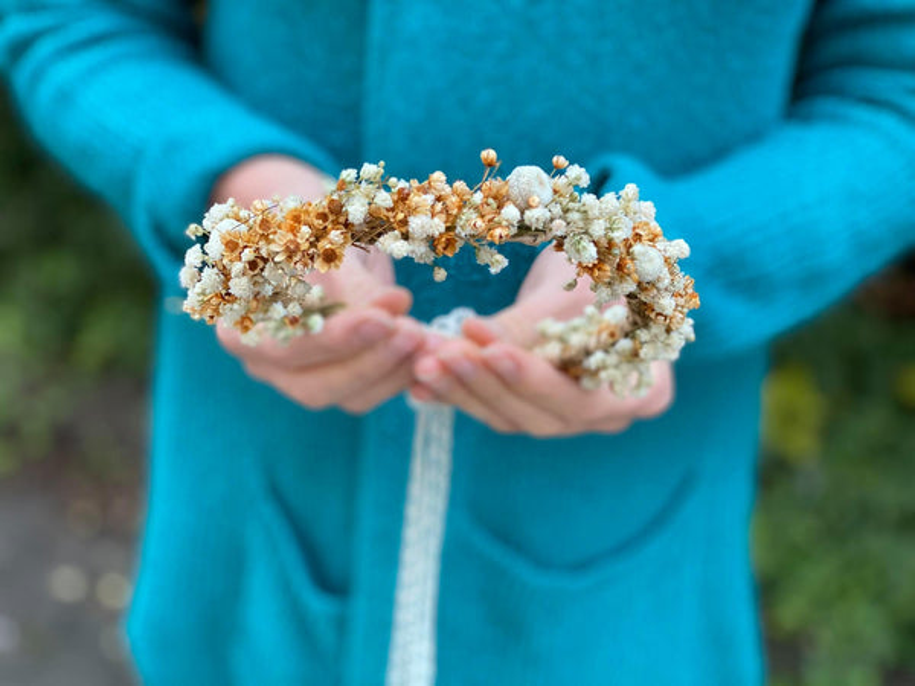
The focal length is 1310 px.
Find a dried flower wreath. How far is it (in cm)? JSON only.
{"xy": [436, 227], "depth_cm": 45.2}
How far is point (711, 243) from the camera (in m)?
0.63
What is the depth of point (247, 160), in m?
0.66
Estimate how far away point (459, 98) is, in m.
0.61
